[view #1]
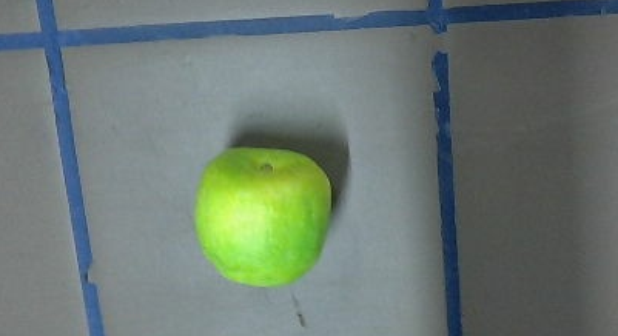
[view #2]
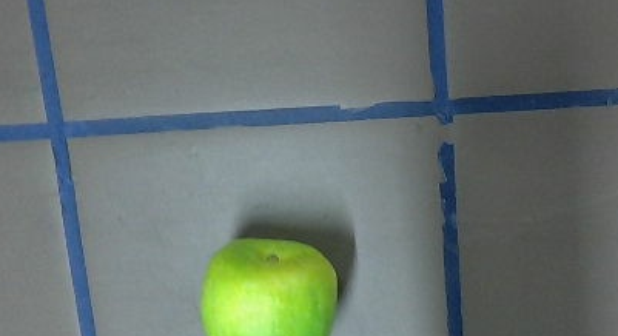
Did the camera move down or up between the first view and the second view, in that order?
Up.
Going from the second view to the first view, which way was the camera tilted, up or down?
Down.
